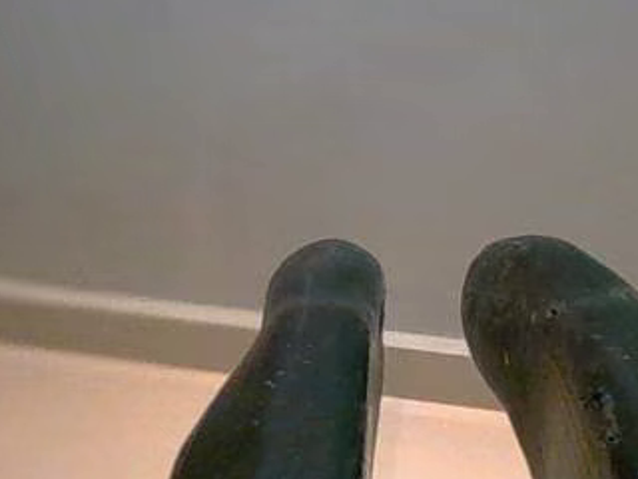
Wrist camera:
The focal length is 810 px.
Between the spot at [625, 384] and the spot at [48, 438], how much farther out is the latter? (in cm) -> 81 centimetres
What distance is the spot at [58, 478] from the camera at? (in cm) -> 84 centimetres
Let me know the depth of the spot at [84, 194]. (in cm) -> 81 centimetres
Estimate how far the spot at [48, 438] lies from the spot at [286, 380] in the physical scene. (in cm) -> 87 centimetres
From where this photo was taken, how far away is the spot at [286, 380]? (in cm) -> 7 centimetres
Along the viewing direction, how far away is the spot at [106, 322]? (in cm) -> 90 centimetres
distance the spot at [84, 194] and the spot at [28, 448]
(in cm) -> 27 centimetres
